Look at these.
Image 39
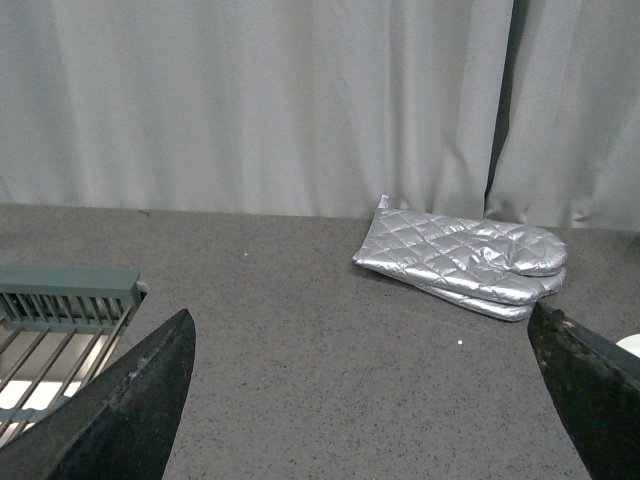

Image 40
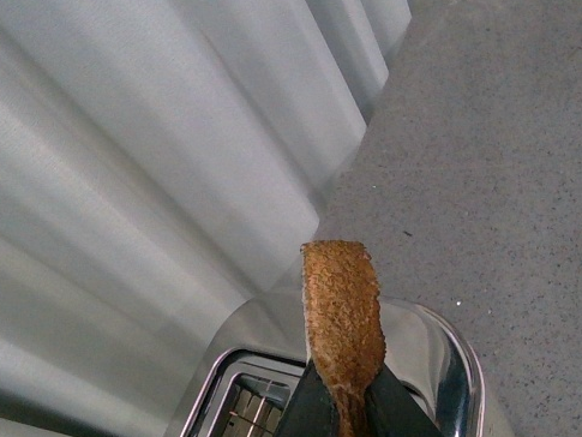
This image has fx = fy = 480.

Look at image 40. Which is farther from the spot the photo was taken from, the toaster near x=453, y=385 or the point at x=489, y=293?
the point at x=489, y=293
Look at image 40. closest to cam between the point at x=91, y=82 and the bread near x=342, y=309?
the bread near x=342, y=309
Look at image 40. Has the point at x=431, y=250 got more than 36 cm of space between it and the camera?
yes
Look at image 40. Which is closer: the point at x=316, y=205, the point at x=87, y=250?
the point at x=87, y=250
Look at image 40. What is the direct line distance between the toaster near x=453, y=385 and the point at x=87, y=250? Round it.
about 29 cm
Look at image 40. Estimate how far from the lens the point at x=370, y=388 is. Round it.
about 8 cm
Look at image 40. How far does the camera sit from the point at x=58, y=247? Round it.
about 36 cm
